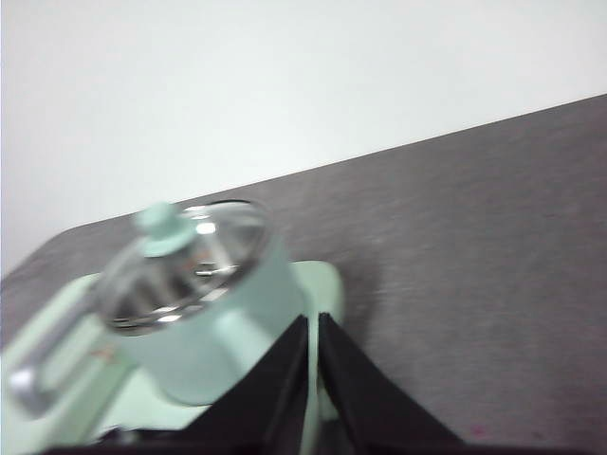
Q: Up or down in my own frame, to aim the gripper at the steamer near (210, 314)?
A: Move the gripper down.
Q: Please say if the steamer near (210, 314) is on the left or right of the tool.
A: The steamer near (210, 314)? left.
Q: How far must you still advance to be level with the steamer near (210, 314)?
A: Around 14.3 centimeters forward.
